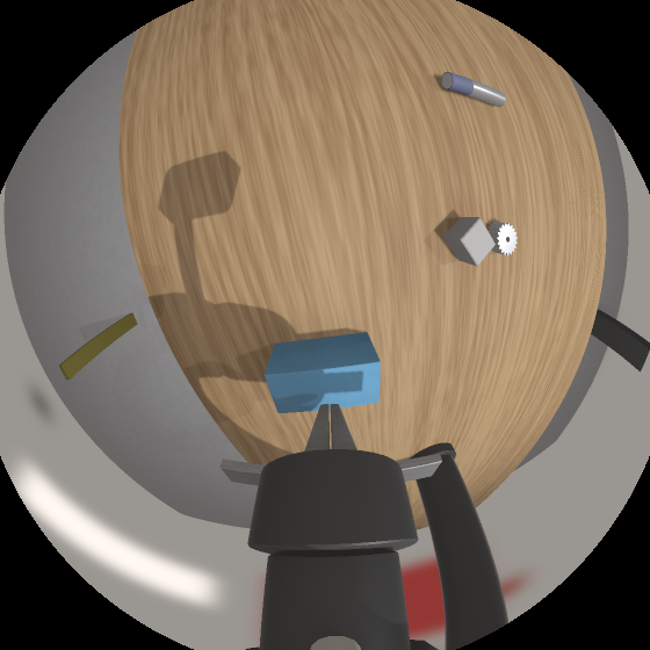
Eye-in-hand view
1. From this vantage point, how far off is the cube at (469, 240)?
The cube at (469, 240) sits about 0.133 metres away.
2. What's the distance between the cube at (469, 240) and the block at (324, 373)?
It comes to 0.151 metres.
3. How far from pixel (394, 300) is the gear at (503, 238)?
Looks like 0.125 metres.
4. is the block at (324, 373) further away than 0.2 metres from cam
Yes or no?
no
